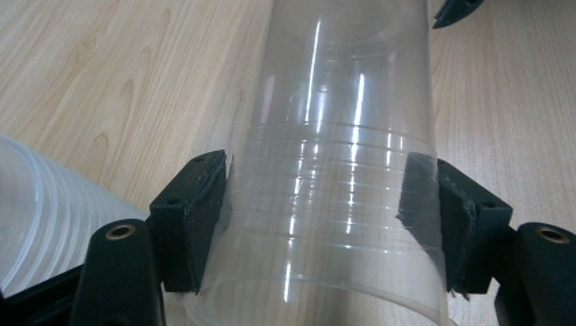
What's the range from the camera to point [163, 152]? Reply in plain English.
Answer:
In this image, the depth of point [163, 152] is roughly 20.0 cm.
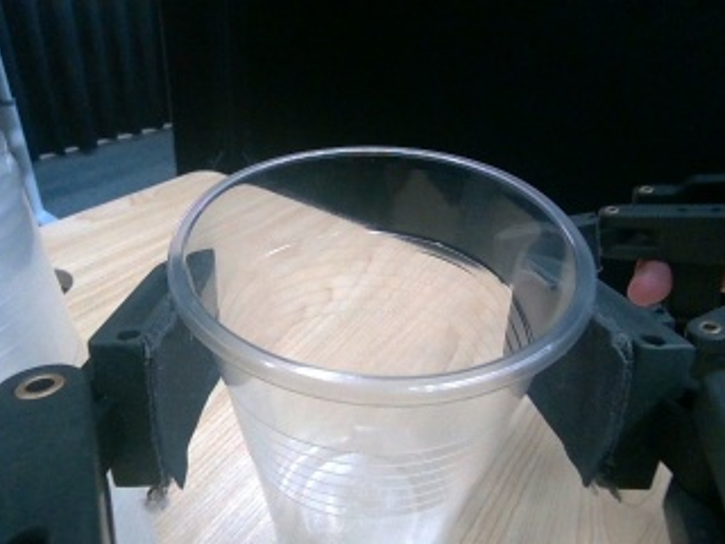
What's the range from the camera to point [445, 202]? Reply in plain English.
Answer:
In this image, the depth of point [445, 202] is roughly 11.2 cm.
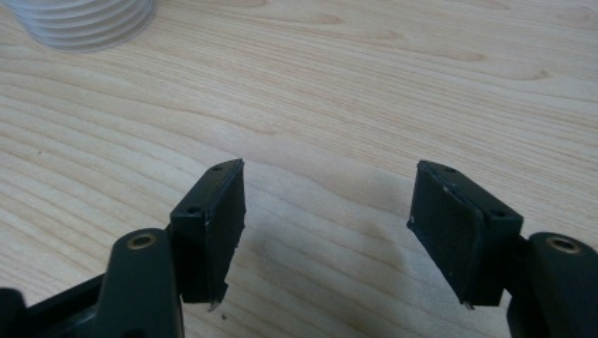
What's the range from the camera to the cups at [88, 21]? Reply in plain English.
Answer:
In this image, the depth of the cups at [88, 21] is roughly 15.4 cm.
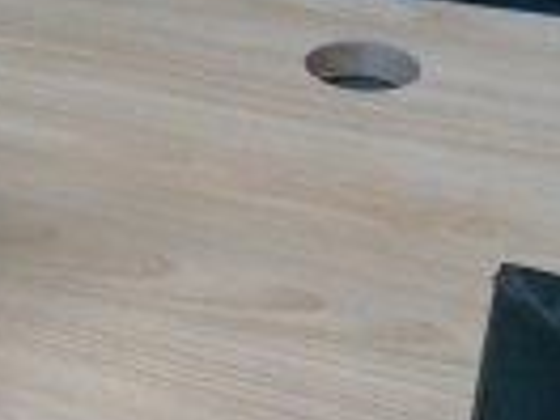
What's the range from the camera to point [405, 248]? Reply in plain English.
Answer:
In this image, the depth of point [405, 248] is roughly 31.6 cm.
